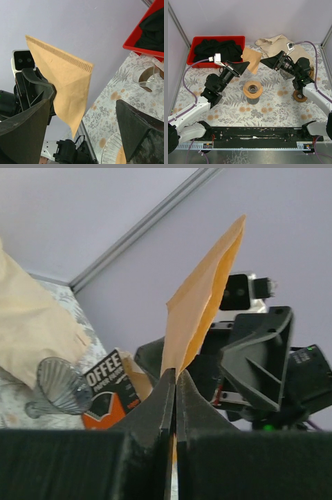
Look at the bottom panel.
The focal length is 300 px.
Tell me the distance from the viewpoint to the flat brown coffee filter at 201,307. About 0.114 m
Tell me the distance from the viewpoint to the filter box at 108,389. About 0.588 m
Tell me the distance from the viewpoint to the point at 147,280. About 0.879 m
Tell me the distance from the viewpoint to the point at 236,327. About 0.297 m
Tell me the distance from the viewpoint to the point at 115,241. About 0.890 m
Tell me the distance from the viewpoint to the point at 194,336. About 0.114 m
